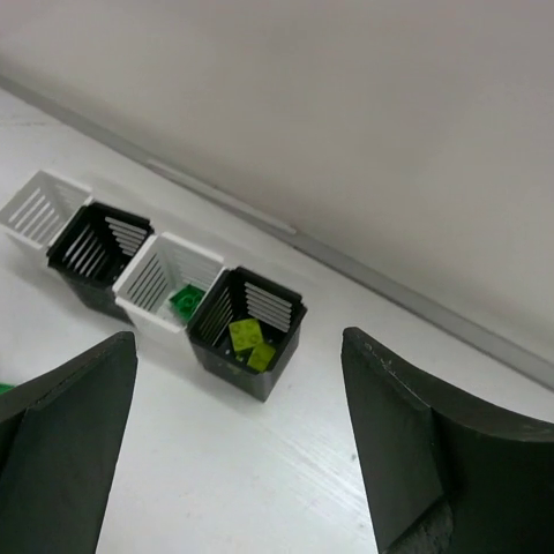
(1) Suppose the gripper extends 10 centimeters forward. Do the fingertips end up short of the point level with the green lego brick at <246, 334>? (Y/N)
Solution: Y
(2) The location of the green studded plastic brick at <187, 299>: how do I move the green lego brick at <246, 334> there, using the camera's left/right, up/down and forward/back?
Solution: Left by 6.6 centimeters; up by 3.6 centimeters; forward by 2.5 centimeters
